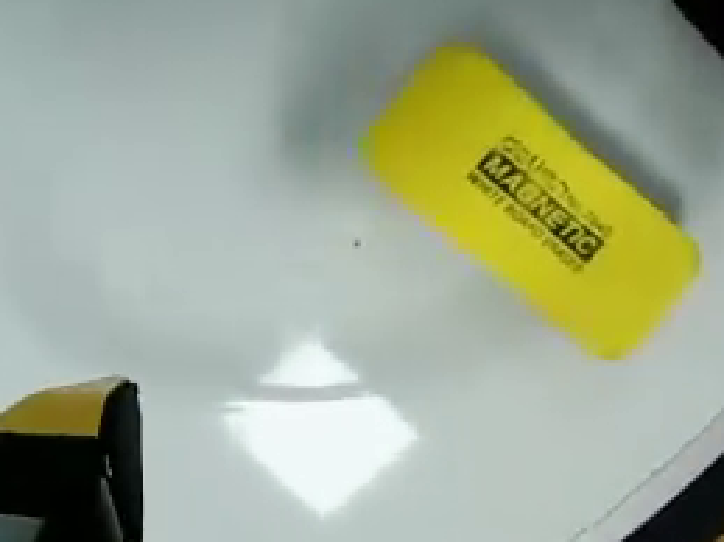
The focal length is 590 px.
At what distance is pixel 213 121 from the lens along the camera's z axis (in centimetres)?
20.3

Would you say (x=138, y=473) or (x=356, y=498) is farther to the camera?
(x=356, y=498)

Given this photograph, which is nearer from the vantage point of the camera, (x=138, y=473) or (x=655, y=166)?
(x=138, y=473)

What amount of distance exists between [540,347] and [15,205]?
0.217 m

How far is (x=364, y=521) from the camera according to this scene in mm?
227

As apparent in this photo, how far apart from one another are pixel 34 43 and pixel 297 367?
6.57 inches

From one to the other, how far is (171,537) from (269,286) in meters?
0.133

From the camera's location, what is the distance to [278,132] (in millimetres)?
201

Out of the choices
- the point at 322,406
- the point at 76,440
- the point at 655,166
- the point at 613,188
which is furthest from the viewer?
the point at 322,406

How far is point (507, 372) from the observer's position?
209 millimetres

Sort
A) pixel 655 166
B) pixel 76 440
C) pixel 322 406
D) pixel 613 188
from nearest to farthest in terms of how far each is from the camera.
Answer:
pixel 76 440
pixel 613 188
pixel 655 166
pixel 322 406

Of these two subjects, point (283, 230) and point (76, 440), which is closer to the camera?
point (76, 440)

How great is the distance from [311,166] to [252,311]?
0.188 feet

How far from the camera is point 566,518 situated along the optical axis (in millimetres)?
218

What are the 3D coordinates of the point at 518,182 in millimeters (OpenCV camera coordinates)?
(46, -26, 169)

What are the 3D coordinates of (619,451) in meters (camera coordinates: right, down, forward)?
(0.096, 0.076, 0.211)

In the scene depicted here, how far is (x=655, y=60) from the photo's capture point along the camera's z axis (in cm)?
18.1

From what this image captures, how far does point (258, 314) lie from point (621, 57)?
0.160 m

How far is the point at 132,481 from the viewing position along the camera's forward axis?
0.300 feet

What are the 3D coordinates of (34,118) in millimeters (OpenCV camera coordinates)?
(-137, -53, 211)

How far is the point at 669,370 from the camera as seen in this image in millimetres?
202

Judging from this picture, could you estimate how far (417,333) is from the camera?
20.9 centimetres

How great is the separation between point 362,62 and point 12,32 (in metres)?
0.155
